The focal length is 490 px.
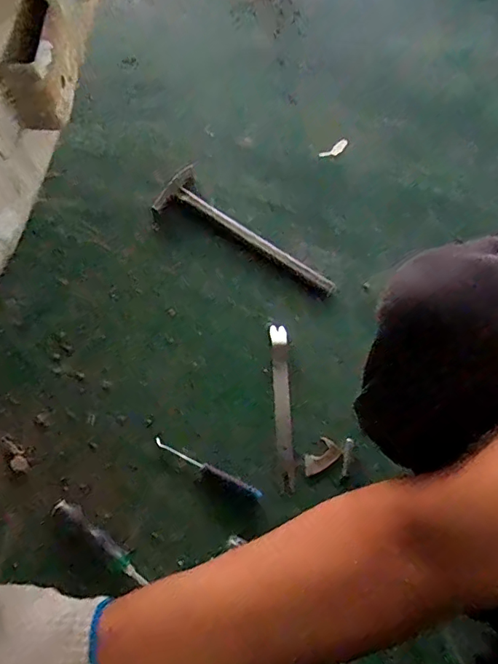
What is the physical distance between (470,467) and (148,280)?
1.835 feet

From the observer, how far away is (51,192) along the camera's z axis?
2.511ft

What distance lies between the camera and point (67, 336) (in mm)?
720

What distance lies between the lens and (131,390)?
697 mm

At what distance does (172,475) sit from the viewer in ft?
2.193

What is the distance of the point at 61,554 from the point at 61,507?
0.056 metres

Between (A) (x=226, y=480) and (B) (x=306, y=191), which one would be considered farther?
(B) (x=306, y=191)

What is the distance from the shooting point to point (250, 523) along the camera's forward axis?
646mm

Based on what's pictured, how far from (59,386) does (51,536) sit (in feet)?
0.642

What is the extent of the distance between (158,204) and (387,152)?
1.251 feet

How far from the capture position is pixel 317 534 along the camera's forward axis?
34.5 centimetres

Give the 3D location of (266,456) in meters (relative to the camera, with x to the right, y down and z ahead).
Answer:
(0.025, 0.172, 0.682)

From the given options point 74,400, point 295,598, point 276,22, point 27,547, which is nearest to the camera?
point 295,598

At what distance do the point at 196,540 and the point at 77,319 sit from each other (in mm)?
354

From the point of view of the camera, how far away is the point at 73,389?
27.35 inches

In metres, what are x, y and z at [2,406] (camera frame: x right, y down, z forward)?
(-0.336, 0.102, 0.674)

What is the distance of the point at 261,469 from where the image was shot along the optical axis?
0.674m

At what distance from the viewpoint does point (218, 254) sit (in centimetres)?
75.5

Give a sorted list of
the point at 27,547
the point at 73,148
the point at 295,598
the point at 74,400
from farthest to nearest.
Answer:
the point at 73,148
the point at 74,400
the point at 27,547
the point at 295,598

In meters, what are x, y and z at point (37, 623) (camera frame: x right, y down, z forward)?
(-0.141, 0.194, 0.328)

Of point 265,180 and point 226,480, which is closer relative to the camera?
point 226,480

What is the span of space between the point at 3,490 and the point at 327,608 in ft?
1.580

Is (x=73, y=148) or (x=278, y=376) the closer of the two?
(x=278, y=376)
